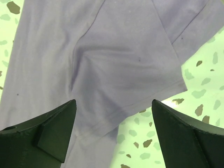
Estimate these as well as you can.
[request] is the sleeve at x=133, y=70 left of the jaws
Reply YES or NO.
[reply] NO
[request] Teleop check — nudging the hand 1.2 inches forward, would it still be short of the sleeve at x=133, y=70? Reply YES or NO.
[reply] YES
